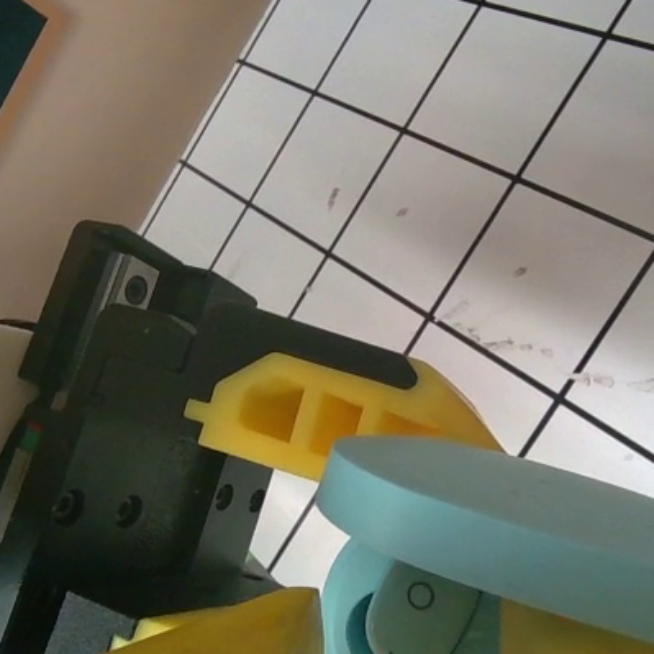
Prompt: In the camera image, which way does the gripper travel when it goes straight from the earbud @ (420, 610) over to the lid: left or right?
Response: right

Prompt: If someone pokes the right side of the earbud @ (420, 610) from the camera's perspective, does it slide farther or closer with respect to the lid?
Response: farther

